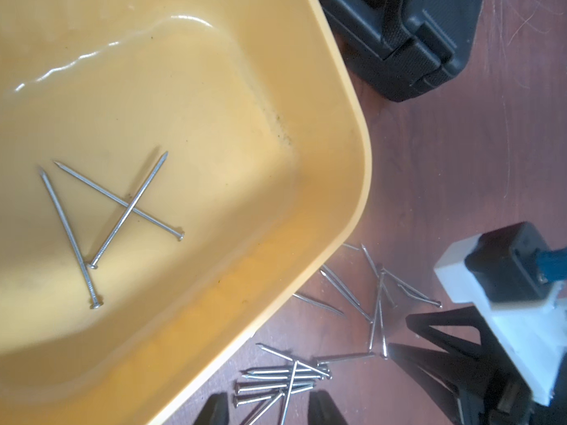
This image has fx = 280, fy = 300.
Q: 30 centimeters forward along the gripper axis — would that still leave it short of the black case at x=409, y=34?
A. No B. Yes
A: A
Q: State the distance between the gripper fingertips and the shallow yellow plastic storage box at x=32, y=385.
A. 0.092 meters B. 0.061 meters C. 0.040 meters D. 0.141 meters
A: D
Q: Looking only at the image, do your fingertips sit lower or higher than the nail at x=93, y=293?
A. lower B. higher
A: A
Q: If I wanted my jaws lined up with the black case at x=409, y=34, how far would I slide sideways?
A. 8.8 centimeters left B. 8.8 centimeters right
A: B
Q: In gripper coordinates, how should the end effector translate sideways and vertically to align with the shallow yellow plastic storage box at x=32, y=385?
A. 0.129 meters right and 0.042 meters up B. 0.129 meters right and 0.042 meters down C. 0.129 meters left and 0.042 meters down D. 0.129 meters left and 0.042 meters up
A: C
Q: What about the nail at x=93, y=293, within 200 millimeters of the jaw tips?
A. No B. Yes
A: B
